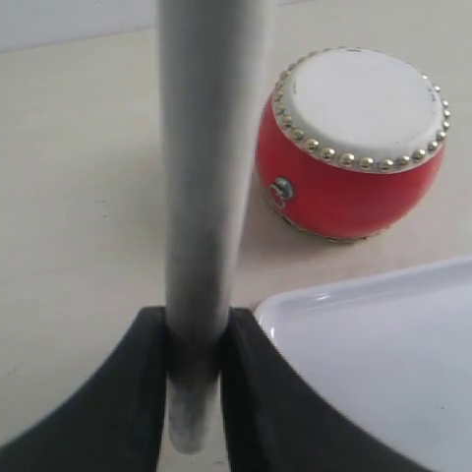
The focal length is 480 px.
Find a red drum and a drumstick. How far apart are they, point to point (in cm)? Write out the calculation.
Red drum: at (355, 125), depth ≈ 33.8 cm
Drumstick: at (212, 39), depth ≈ 5.8 cm
Offset in the image plane ≈ 11.7 cm
Depth offset = 33.8 − 5.8 = 28.0 cm
Distance = √(offset in the image plane² + depth offset²) = √(11.7² + 28.0²) = 30.3 cm
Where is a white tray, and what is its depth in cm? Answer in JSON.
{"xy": [405, 349], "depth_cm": 35.3}
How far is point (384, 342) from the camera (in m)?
0.356
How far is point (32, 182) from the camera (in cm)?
44.6
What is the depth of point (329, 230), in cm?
38.4
